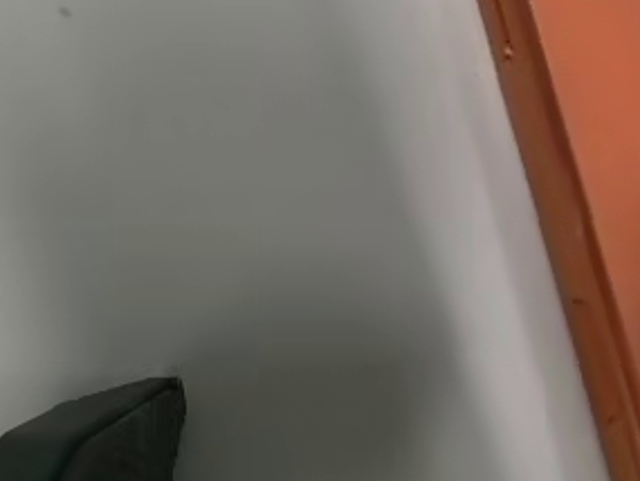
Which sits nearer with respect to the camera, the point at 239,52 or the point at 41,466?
the point at 41,466

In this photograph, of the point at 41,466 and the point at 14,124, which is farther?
the point at 14,124

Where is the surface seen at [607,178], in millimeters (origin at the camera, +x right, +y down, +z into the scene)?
(38, -8, 117)

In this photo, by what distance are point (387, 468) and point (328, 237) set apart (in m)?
0.030

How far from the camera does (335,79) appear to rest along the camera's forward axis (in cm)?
12.2

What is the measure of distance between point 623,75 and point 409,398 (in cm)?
5.4

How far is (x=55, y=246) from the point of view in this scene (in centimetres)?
10.3

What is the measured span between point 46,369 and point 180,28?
0.149ft

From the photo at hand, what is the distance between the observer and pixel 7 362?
0.322 feet

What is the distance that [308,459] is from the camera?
0.344 feet

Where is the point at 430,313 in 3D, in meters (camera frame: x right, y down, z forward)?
(0.015, 0.010, 0.117)

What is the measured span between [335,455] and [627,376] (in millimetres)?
39

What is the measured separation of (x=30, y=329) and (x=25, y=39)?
0.034 meters

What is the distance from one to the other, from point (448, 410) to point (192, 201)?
0.138ft

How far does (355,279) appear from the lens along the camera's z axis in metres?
0.114

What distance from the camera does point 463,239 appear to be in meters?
0.122

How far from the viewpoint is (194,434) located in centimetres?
10.1

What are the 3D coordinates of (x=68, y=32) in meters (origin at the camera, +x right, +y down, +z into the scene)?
(-0.029, -0.024, 0.110)

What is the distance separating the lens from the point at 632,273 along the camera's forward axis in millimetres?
114

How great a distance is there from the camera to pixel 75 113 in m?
0.108

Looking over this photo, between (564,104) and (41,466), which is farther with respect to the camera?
(564,104)
